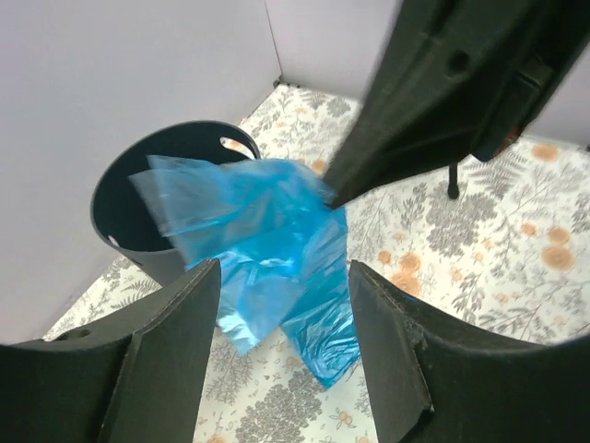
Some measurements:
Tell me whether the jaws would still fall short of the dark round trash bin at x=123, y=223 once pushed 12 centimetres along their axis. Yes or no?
Yes
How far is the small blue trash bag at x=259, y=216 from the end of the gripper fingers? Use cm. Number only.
3.5
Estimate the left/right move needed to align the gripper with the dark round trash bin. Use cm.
left 19.7
